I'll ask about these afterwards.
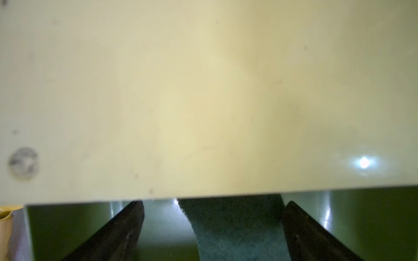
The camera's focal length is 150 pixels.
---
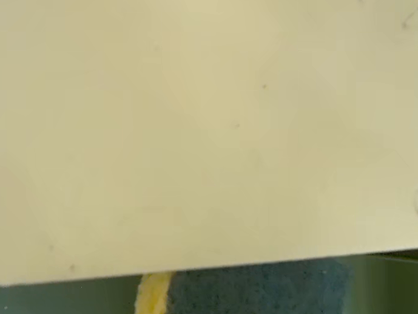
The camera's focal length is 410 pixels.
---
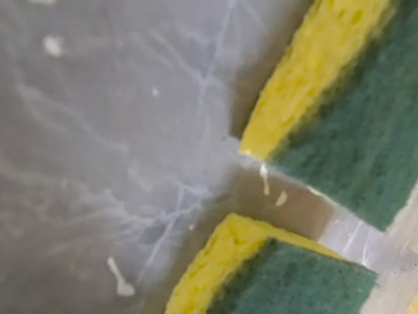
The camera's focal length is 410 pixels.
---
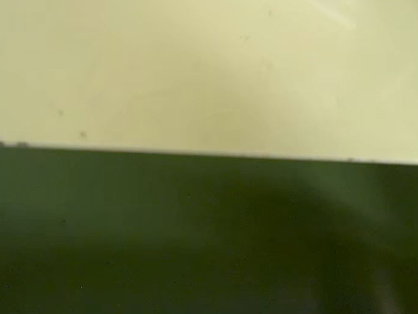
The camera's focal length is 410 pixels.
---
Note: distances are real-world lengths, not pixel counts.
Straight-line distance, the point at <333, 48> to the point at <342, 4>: 20 millimetres.
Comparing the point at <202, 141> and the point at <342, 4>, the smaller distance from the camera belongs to the point at <202, 141>.
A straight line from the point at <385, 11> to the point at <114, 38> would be 92 millimetres long.
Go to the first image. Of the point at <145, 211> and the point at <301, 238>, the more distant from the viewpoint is the point at <145, 211>.
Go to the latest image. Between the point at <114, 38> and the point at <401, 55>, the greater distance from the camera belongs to the point at <401, 55>.
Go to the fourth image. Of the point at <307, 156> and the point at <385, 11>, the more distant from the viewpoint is the point at <385, 11>.
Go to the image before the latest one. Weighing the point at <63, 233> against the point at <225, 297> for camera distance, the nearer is the point at <63, 233>.
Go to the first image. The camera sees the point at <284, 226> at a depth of 92 millimetres.
